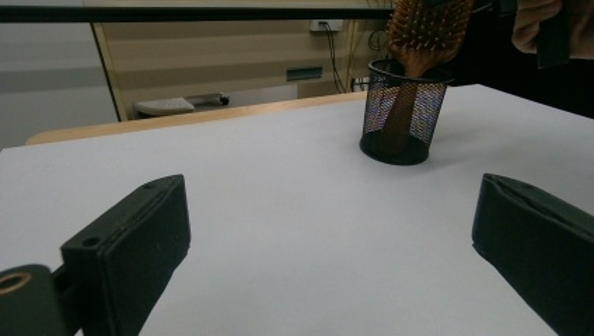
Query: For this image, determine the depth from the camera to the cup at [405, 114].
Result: about 31.5 cm
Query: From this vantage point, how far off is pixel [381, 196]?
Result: about 29.0 cm
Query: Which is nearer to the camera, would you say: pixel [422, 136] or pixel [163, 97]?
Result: pixel [422, 136]
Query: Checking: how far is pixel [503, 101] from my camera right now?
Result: about 55.0 cm
